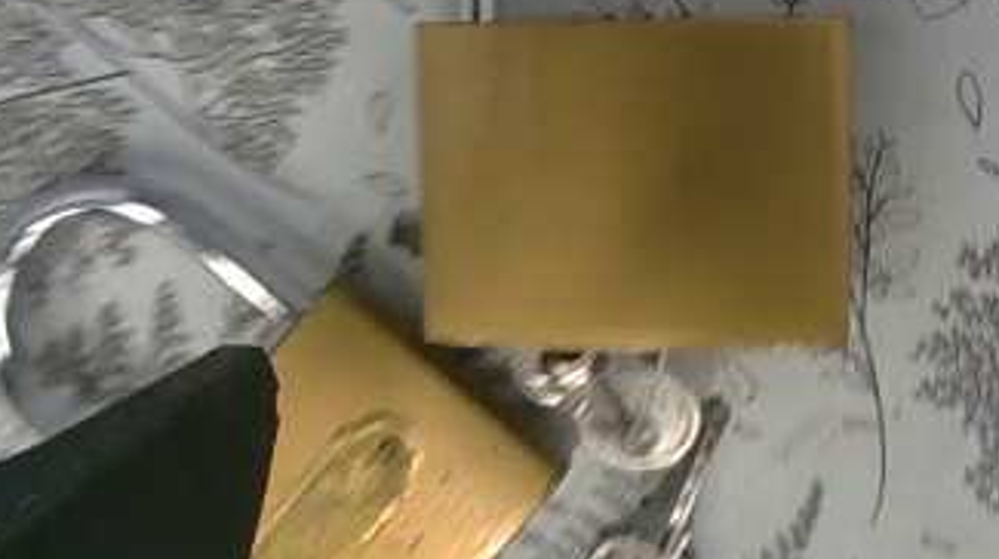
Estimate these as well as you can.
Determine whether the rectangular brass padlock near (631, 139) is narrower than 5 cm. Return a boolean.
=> False
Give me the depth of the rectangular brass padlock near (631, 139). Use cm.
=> 19.4 cm.
